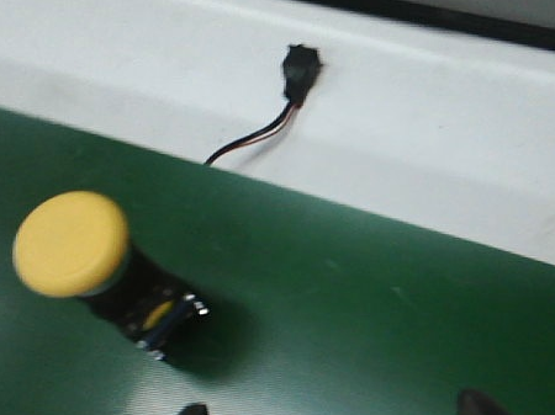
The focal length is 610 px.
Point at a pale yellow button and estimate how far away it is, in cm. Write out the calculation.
Location: (72, 240)
Opposite edges: (14, 243), (127, 243)
Apparent span = 127 - 14 = 113 px
Real span ≈ 3.4 cm
Depth = focal length * real span / apparent span = 610 * 3.4 / 113 = 18.4 cm
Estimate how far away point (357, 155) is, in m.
0.36
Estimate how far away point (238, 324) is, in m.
0.25
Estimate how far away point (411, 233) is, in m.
0.26
